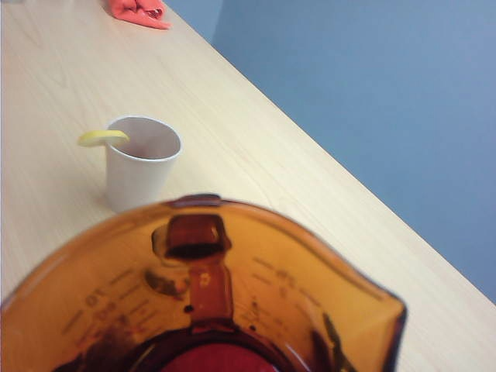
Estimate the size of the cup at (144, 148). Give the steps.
Real size ~ 9.5 cm
Endpoints: (144, 116), (144, 204)
Size in pixels = 204 - 116 = 88 px
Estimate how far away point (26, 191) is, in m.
0.371
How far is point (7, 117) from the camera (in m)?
0.438
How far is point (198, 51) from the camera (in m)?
0.805
